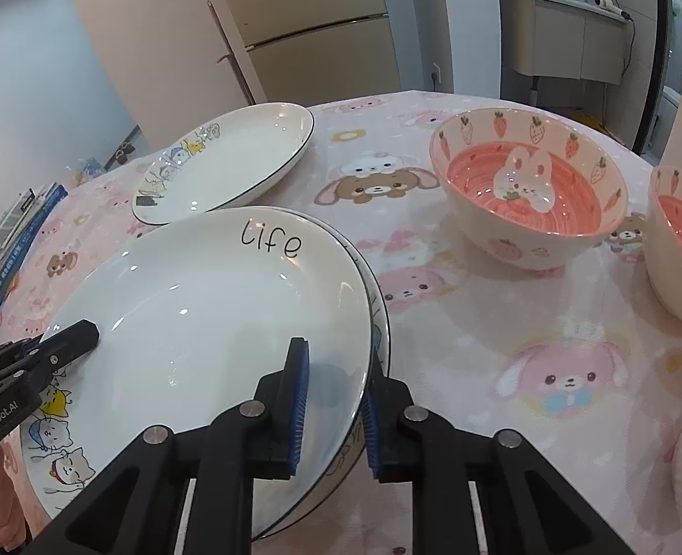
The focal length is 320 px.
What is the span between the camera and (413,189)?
0.229 m

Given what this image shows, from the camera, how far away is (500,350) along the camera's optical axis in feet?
0.483

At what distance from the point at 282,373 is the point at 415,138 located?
254mm

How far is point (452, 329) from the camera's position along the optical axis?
16.1 centimetres

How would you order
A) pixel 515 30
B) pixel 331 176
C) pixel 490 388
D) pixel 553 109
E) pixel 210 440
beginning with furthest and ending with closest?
pixel 553 109, pixel 515 30, pixel 331 176, pixel 490 388, pixel 210 440

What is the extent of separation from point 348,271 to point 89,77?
3.776m

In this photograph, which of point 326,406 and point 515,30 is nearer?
point 326,406

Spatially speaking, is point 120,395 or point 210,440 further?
point 120,395

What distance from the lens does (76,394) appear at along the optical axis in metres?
0.131

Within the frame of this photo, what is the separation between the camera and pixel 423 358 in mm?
155

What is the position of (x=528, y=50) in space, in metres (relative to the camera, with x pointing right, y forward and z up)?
(0.830, 0.914, 0.969)

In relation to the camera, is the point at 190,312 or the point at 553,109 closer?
the point at 190,312

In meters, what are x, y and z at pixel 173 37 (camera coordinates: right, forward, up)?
(-0.831, 1.074, 1.213)

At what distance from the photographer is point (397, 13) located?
45.13 inches

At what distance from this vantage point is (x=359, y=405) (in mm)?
93

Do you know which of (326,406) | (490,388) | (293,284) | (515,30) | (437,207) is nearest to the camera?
(326,406)

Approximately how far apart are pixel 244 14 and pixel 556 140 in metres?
1.098

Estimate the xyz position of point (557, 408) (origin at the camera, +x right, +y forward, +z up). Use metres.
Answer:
(0.110, 0.121, -0.066)

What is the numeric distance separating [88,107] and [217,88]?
6.963 feet

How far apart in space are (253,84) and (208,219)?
4.417 ft

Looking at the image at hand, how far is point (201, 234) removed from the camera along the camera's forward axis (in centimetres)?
18.8

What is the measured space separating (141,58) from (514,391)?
194.7 centimetres

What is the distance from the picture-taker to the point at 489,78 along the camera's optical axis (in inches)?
41.37
